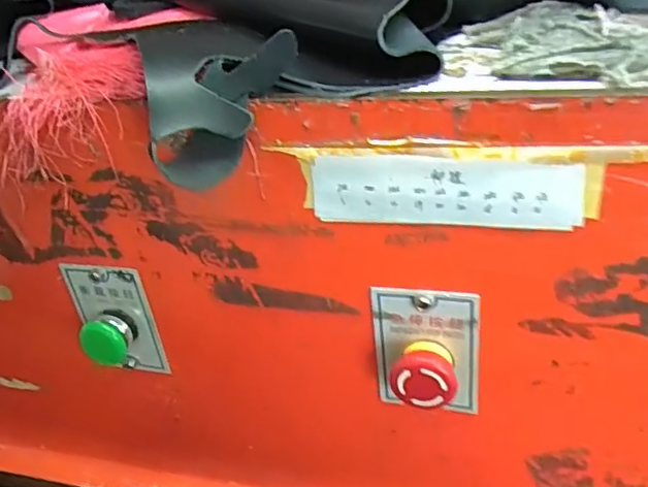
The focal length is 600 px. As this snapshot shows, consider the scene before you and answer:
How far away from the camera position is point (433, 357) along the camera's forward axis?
335 mm

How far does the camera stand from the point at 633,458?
356mm

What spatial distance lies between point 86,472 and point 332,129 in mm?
387

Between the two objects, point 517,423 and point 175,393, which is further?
point 175,393

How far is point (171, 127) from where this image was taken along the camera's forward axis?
0.972ft

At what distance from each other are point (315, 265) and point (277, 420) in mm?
169

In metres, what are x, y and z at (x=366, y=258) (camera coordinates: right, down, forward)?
(0.024, 0.008, 0.332)

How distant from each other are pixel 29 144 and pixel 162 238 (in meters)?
0.090

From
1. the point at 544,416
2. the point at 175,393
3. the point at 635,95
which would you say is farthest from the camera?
the point at 175,393

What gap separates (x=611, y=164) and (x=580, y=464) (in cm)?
20.1

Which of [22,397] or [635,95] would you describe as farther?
[22,397]

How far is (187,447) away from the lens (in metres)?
0.478

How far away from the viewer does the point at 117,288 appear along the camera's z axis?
399mm

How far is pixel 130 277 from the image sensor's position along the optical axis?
392mm

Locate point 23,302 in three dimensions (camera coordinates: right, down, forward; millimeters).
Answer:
(-449, 89, 894)

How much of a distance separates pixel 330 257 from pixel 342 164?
6.1 cm

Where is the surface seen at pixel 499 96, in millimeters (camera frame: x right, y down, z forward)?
(78, -65, 265)

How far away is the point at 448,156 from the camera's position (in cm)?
28.4

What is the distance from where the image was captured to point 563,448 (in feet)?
1.205

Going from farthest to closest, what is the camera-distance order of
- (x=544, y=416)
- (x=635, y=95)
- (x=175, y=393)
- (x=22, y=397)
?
(x=22, y=397)
(x=175, y=393)
(x=544, y=416)
(x=635, y=95)

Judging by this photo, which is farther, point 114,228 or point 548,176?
point 114,228

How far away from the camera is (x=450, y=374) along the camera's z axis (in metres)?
0.336

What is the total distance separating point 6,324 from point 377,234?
2.537ft
